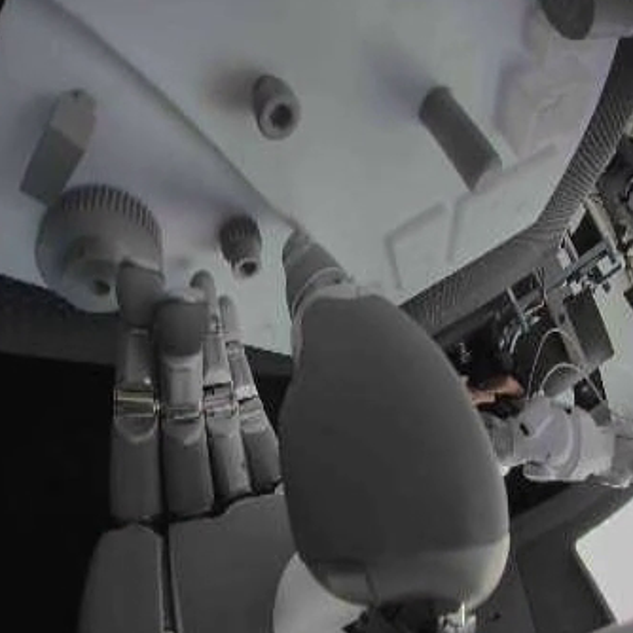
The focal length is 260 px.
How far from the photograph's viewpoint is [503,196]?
19.2 cm

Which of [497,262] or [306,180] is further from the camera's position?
[497,262]

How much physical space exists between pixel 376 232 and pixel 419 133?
0.235ft

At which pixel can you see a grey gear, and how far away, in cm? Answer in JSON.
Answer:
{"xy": [99, 237], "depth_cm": 7.3}

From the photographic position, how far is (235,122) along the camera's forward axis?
72mm

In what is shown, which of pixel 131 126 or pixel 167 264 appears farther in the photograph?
pixel 167 264

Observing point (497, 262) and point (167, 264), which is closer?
point (167, 264)

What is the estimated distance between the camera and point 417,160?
0.394 feet

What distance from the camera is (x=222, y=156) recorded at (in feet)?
0.299

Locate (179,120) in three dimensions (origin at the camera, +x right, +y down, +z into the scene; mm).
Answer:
(-46, -55, 71)

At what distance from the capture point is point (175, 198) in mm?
95

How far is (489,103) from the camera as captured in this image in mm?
102

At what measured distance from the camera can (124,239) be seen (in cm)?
7.9

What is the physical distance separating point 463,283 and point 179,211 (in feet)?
1.436

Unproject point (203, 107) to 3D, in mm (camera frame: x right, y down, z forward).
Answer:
(-33, -51, 63)

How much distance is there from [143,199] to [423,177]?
14.4cm

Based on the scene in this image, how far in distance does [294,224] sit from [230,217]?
0.034m

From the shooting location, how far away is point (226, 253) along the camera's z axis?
0.392 ft
